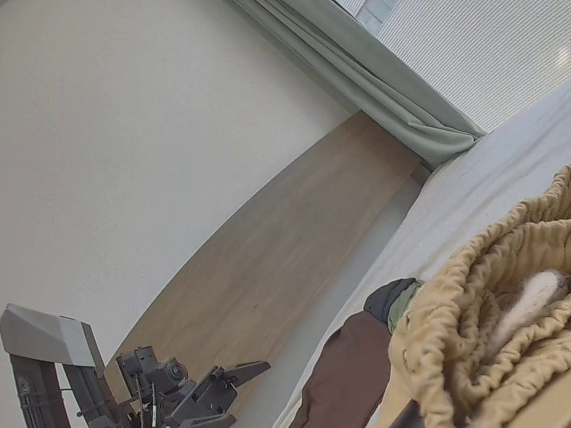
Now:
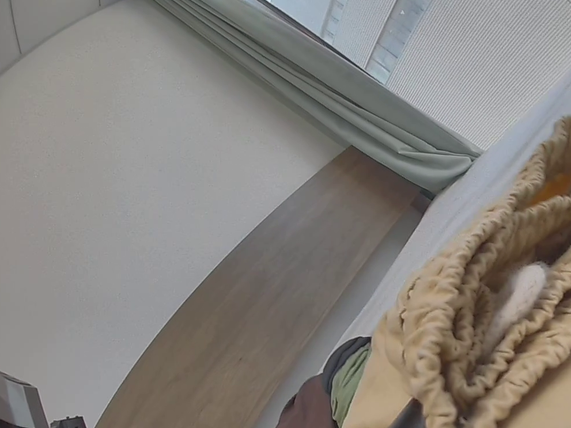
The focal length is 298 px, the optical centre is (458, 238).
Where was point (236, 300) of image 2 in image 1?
[251, 250]
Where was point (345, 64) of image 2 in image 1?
[367, 34]
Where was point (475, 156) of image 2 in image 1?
[477, 137]
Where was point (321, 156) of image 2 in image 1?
[330, 118]
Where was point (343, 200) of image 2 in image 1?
[351, 162]
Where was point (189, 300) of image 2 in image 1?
[203, 248]
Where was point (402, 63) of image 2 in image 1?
[420, 41]
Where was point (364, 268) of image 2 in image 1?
[369, 227]
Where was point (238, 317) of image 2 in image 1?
[253, 266]
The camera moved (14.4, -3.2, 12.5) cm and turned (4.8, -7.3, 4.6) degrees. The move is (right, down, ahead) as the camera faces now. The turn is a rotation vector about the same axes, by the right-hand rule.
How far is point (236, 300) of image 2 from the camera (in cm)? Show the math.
Match in image 1: (251, 250)
Lens distortion: too large to triangulate
Depth by eye ~ 79.0 cm
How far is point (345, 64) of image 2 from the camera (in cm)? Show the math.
Match in image 1: (367, 34)
Lens distortion: too large to triangulate
Depth by eye ~ 101.0 cm
